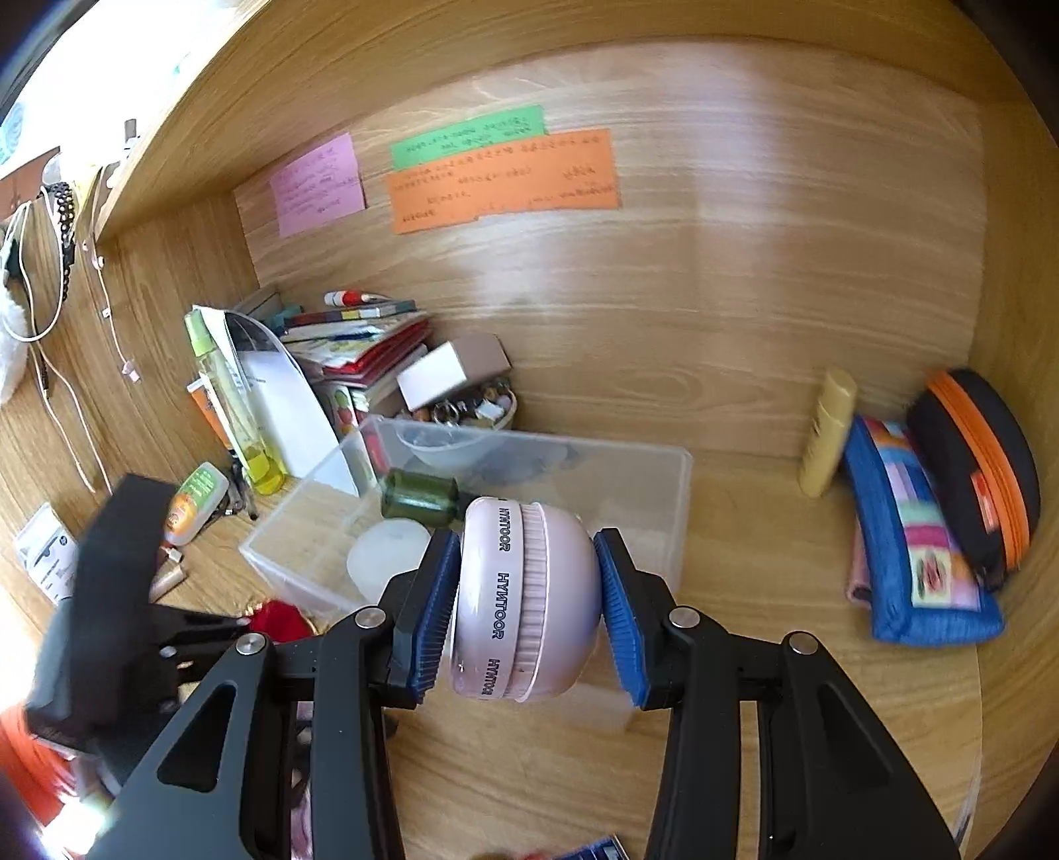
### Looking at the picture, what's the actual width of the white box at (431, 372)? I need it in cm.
Around 4.0 cm across.

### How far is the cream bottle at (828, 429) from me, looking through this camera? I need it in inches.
9.3 in from the camera.

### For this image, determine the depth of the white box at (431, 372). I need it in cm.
The depth is 32.5 cm.

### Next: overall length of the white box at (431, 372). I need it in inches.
Around 3.9 in long.

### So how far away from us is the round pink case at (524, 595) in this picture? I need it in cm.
I'd say 8.8 cm.

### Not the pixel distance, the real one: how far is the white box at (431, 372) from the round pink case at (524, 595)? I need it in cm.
Roughly 26.4 cm.

